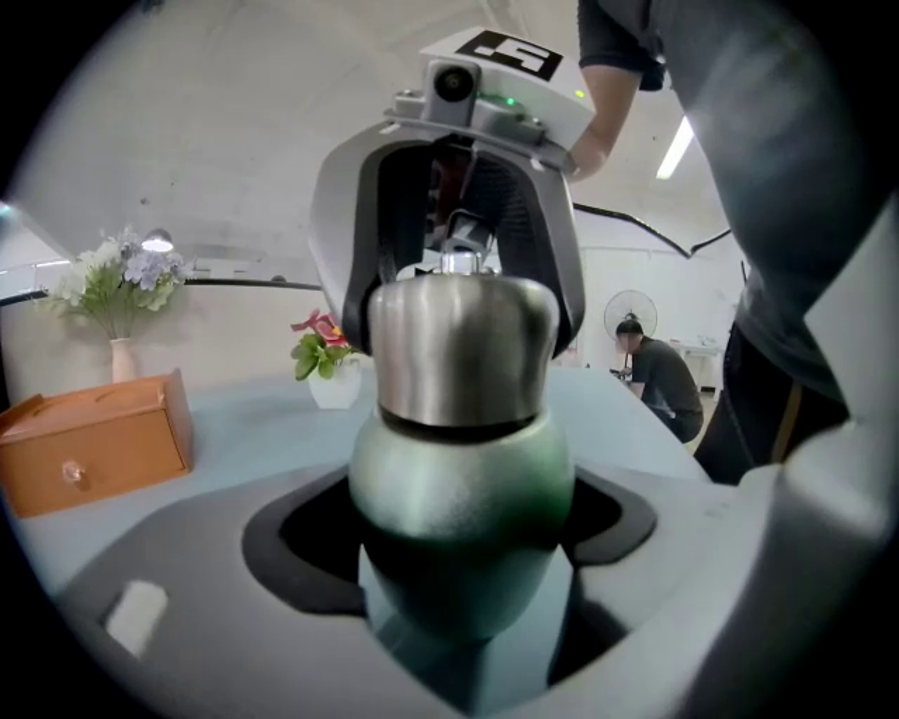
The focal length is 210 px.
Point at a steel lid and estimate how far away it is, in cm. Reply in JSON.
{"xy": [462, 351], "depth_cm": 6.0}
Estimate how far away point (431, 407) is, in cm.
6.5
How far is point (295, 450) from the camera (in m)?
0.183
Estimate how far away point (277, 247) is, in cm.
415.0
